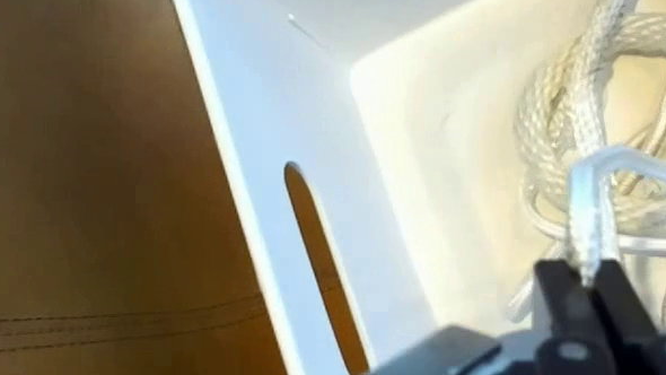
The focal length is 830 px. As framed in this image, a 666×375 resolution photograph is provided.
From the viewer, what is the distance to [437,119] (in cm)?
44.2

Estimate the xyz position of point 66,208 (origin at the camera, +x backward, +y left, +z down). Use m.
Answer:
(-0.364, 0.110, 0.009)

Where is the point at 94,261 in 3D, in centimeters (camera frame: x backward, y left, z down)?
(-36.3, 9.9, 3.2)

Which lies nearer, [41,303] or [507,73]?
[41,303]

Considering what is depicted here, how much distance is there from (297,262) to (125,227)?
0.356 ft

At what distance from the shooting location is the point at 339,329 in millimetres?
328

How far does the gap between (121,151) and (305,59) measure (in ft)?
0.317

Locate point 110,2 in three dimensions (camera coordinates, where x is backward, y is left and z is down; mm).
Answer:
(-446, 111, -93)

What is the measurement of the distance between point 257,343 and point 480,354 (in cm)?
30.5

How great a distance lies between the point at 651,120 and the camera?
398 mm

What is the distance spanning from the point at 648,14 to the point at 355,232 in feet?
0.601

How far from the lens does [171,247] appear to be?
1.320 ft

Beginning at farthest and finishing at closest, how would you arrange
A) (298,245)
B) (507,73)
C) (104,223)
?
(507,73) > (104,223) > (298,245)

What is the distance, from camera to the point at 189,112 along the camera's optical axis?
447 mm

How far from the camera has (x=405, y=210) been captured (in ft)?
1.435

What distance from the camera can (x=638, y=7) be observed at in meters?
0.411

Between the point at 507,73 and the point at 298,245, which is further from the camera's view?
the point at 507,73

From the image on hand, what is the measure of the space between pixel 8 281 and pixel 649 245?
0.881 ft

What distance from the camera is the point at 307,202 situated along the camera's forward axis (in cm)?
34.9

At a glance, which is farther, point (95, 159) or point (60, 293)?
point (95, 159)

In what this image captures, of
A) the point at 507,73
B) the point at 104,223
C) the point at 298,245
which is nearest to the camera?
the point at 298,245

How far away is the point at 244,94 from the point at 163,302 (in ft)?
0.354

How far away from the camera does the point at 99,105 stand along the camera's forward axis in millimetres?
408
